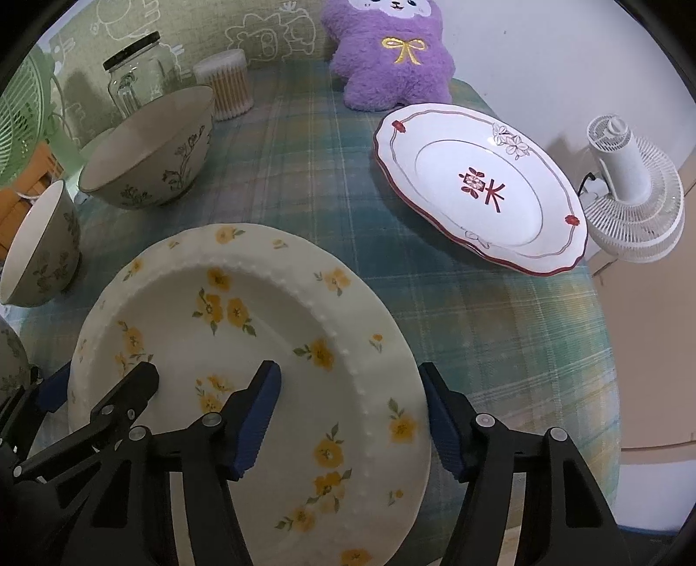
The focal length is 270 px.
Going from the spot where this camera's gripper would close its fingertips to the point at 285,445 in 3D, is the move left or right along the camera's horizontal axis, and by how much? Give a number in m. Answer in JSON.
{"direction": "left", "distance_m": 0.030}

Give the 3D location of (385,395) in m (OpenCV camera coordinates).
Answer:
(0.015, 0.037, 0.098)

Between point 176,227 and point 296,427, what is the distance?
0.166 metres

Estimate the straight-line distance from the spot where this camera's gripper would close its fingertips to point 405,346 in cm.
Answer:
3.8

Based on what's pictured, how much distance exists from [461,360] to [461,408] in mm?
59

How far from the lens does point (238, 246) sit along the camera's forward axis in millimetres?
124

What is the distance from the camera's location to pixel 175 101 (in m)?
0.150

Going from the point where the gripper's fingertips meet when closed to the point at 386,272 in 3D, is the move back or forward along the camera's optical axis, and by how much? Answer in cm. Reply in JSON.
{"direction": "forward", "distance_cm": 2.6}

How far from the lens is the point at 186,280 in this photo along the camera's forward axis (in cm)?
12.4

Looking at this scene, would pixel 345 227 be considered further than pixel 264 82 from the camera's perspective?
No

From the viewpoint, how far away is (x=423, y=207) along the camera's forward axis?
13.3cm

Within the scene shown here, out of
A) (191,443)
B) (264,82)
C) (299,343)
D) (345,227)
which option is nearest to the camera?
(191,443)

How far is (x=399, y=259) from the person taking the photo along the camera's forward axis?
0.159 meters

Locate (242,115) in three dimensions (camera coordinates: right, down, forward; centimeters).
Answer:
(-11.3, -20.2, 23.0)

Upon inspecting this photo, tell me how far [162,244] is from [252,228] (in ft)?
0.193

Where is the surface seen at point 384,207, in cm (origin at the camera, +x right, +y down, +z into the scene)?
(2.7, -6.2, 17.4)

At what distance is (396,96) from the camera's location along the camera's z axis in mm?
211

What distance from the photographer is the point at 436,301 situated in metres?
0.149

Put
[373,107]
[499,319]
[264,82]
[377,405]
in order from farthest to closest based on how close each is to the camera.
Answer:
[264,82]
[373,107]
[499,319]
[377,405]

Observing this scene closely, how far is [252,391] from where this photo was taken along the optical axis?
3.61 inches

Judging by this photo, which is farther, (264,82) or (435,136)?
(264,82)

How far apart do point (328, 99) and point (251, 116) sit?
0.280 ft

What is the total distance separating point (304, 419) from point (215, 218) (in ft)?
0.486

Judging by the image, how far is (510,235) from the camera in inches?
6.39

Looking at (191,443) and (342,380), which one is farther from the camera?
(342,380)

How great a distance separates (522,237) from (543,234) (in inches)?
0.76

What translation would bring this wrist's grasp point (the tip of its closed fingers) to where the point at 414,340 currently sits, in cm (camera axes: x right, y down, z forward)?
(3.6, -1.4, 1.1)
